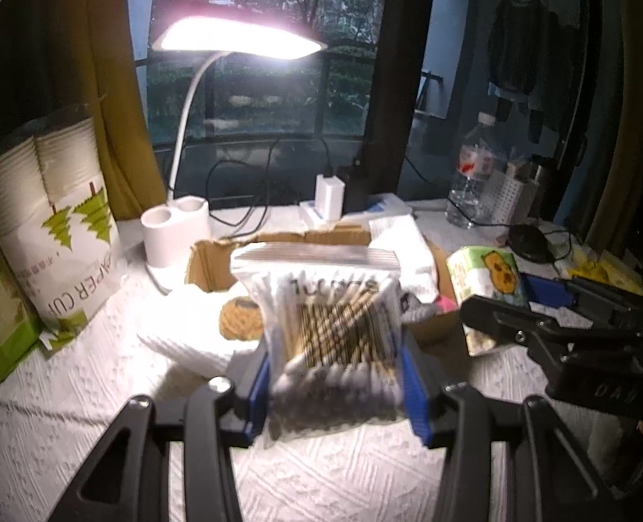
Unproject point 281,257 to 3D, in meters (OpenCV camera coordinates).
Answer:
(-0.018, -0.002, 0.129)

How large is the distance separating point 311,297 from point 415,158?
2.238 metres

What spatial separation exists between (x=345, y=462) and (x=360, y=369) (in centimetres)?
14.5

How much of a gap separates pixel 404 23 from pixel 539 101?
126.0cm

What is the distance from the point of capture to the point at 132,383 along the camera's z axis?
198mm

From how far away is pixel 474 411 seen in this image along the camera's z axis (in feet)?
0.203

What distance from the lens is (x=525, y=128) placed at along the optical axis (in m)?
1.274

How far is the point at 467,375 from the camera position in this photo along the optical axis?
0.803ft

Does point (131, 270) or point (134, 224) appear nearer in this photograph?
point (131, 270)

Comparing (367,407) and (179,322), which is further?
(179,322)

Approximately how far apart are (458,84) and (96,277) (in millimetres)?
2401

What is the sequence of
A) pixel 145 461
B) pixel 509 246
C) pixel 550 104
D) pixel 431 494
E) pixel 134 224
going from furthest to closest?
pixel 550 104 → pixel 509 246 → pixel 134 224 → pixel 431 494 → pixel 145 461

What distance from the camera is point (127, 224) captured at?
0.382m

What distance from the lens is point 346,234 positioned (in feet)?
1.017

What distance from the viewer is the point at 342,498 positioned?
0.152 metres

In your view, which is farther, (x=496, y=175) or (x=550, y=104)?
(x=550, y=104)

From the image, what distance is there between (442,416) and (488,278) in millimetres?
102

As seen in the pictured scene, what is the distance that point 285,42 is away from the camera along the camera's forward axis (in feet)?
0.578

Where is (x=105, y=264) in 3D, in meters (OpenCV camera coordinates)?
(-0.238, 0.004, 0.246)

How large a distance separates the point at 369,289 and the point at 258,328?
126 millimetres

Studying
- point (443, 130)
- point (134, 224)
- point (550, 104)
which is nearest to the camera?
point (134, 224)

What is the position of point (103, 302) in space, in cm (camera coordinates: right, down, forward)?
(-25.5, 4.8, 25.5)

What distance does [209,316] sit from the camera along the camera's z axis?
0.683 ft
